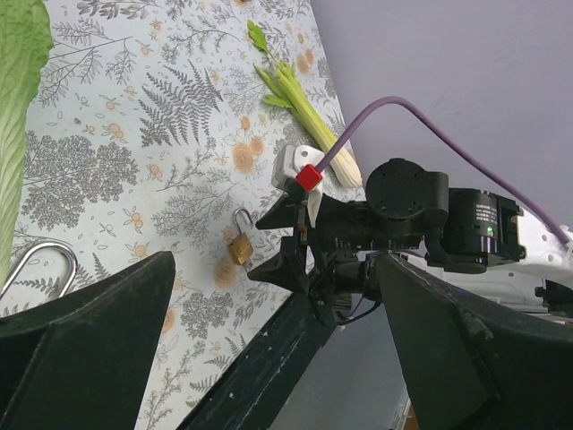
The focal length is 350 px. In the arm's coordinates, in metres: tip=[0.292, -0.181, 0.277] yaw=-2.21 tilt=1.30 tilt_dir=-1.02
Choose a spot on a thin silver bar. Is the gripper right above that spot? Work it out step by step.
Thin silver bar: pixel (60, 246)
Going straight down, the gripper lands at: (41, 278)
Offset right in the image ≈ 0.009 m
Offset up in the image ≈ 0.028 m
Image right, in the arm's axes = (cos(yaw), sin(yaw)) = (cos(-2.21), sin(-2.21)) = (-0.597, -0.803)
Image up, in the arm's axes = (-sin(yaw), cos(yaw)) = (0.803, -0.597)
Move = offset right × image right + offset up × image up = 0.009 × (-0.597, -0.803) + 0.028 × (0.803, -0.597) = (0.017, -0.024) m
New position = tip + move = (0.292, -0.181) + (0.017, -0.024) = (0.309, -0.205) m
Length of the move = √(0.017² + (-0.024)²) = 0.029 m
Lined up (within 0.02 m)? 0.029 ≥ 0.02, so no
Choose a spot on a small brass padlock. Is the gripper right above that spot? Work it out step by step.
Small brass padlock: pixel (239, 246)
Going straight down, the gripper lands at: (41, 278)
Offset right in the image ≈ 0.231 m
Offset up in the image ≈ 0.056 m
Image right, in the arm's axes = (cos(yaw), sin(yaw)) = (cos(-2.21), sin(-2.21)) = (-0.597, -0.803)
Image up, in the arm's axes = (-sin(yaw), cos(yaw)) = (0.803, -0.597)
Move = offset right × image right + offset up × image up = 0.231 × (-0.597, -0.803) + 0.056 × (0.803, -0.597) = (-0.093, -0.219) m
New position = tip + move = (0.292, -0.181) + (-0.093, -0.219) = (0.199, -0.400) m
Length of the move = √((-0.093)² + (-0.219)²) = 0.238 m
Lined up (within 0.02 m)? 0.238 ≥ 0.02, so no
